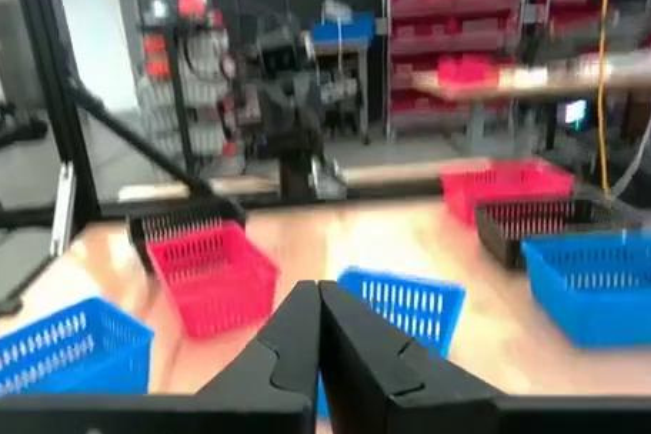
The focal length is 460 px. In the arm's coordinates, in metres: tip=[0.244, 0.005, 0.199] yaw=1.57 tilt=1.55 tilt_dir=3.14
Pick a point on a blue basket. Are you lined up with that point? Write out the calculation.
Blue basket: pixel (626, 300)
Going straight down, the gripper lands: below the picture
Offset right in the picture: about 0.251 m
Offset up in the picture: about 0.216 m
Picture right, in the arm's axes = (cos(yaw), sin(yaw)) = (cos(1.57), sin(1.57)) = (0.001, 1.000)
Picture up, in the arm's axes = (-sin(yaw), cos(yaw)) = (-1.000, 0.001)
Move = offset right * picture right + offset up * picture up = 0.251 * (0.001, 1.000) + 0.216 * (-1.000, 0.001) = (-0.216, 0.251) m
New position = tip + move = (0.244, 0.005) + (-0.216, 0.251) = (0.028, 0.256) m
Length of the move = sqrt((-0.216)^2 + 0.251^2) = 0.331 m
Lined up (within 0.02 m)? 0.331 >= 0.02, so no
